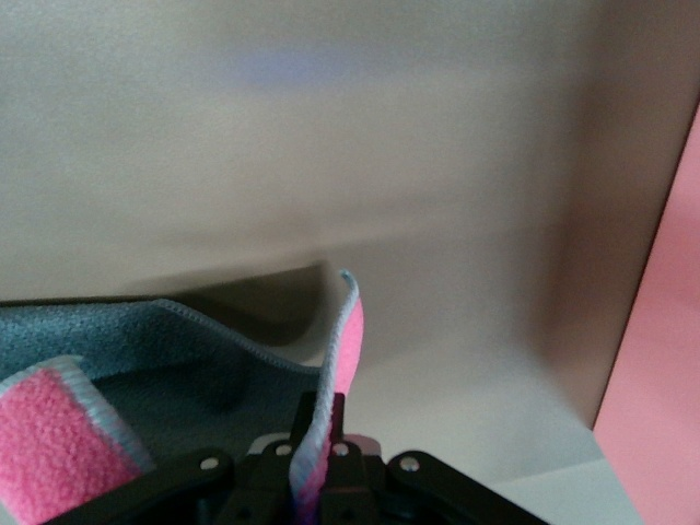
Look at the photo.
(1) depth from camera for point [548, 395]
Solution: Approximately 276 mm.
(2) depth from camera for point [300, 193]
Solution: Approximately 173 mm.
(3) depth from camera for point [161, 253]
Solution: Approximately 177 mm.
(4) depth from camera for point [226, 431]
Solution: Approximately 196 mm.
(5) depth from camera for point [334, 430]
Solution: Approximately 131 mm.
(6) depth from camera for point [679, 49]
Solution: Approximately 165 mm.
